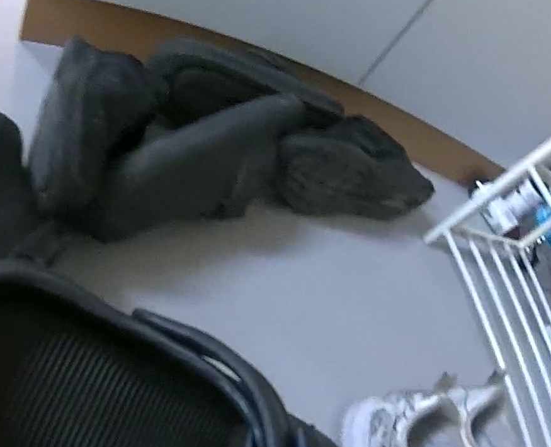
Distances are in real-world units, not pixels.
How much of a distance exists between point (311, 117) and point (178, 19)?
222 mm

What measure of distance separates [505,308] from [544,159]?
11.44 inches

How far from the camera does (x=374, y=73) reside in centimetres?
67.7

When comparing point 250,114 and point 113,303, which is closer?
point 113,303

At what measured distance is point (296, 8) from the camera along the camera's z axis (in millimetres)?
582

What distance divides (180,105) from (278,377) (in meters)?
0.32

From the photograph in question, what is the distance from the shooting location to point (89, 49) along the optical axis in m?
0.45

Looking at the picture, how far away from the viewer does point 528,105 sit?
0.73m

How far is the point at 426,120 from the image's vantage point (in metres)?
0.76

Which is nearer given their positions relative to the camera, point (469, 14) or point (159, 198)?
point (159, 198)

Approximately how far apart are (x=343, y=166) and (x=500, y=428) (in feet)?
1.12

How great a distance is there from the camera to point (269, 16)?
0.59m

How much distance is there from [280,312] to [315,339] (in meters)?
0.05

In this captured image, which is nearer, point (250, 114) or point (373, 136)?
point (250, 114)

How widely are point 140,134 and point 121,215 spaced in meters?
0.11

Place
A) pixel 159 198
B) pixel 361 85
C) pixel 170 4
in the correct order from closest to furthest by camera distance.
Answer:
pixel 159 198, pixel 170 4, pixel 361 85

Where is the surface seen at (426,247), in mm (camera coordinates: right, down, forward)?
(232, 31, 696)

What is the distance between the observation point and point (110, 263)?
41.4 centimetres

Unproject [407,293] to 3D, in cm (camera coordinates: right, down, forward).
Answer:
(17.6, 9.0, 60.2)

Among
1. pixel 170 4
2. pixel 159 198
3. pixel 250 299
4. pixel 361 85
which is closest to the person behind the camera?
pixel 159 198

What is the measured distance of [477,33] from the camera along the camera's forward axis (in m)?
0.62

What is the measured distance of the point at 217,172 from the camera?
1.401 feet

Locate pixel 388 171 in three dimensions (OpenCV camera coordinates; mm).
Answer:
(144, -70, 591)
